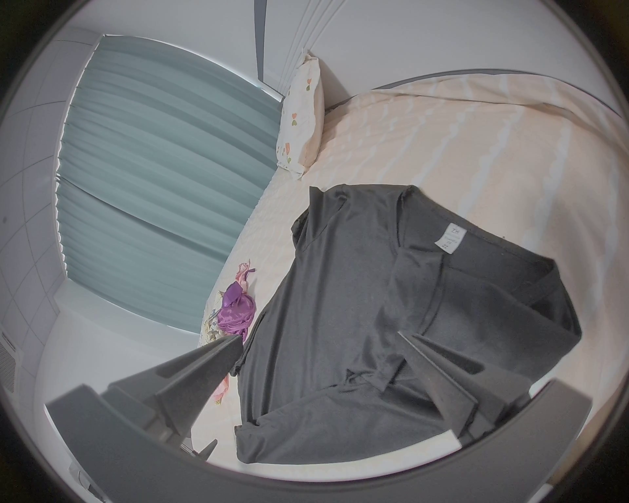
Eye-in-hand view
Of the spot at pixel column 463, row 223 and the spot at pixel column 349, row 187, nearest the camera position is the spot at pixel column 463, row 223.
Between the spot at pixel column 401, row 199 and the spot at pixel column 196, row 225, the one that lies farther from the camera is the spot at pixel column 196, row 225.
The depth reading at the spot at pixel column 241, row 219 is 156 cm.
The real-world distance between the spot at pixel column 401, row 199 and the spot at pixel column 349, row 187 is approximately 11 cm.
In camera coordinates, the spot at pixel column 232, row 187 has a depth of 138 cm.
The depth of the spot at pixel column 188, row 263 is 158 cm.
